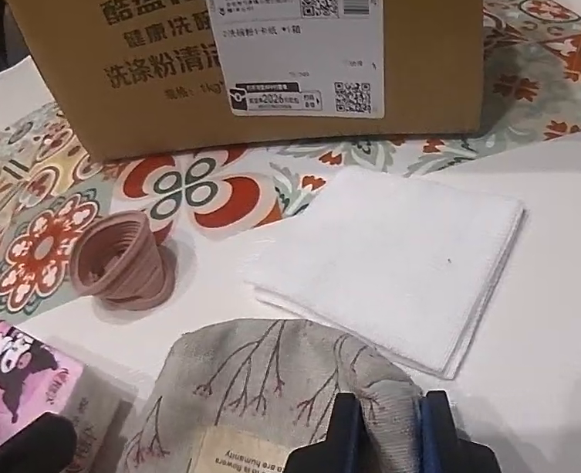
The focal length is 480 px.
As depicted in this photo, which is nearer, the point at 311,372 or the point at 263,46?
the point at 311,372

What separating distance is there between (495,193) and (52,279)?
0.21 metres

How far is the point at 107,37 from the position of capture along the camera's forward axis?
0.657ft

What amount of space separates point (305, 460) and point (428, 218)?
0.361 feet

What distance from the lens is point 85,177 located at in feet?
0.90

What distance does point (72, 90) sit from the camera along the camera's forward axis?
23.0cm

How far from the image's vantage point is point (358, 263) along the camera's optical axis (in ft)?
0.55

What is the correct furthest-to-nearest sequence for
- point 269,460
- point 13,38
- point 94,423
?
point 13,38 > point 94,423 > point 269,460

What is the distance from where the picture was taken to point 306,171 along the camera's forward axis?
0.698 feet

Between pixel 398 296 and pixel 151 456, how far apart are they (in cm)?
9.3

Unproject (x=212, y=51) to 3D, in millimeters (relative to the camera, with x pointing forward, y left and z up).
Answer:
(196, 36, 80)

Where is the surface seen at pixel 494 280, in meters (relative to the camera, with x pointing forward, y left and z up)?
(0.147, -0.067, -0.014)

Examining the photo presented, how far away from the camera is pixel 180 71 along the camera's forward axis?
208 millimetres

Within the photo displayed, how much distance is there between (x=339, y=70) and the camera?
189 mm

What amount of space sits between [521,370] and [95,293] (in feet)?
0.51

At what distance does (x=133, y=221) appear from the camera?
0.20m

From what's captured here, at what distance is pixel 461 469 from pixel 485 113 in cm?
17.8

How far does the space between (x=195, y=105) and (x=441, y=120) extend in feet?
0.38

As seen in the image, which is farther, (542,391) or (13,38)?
(13,38)

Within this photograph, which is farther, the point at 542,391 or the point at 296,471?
the point at 542,391

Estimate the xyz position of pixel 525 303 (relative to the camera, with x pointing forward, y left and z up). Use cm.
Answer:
(13.8, -7.4, -2.1)

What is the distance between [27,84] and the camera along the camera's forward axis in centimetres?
49.7

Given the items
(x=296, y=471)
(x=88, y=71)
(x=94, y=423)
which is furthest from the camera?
(x=88, y=71)
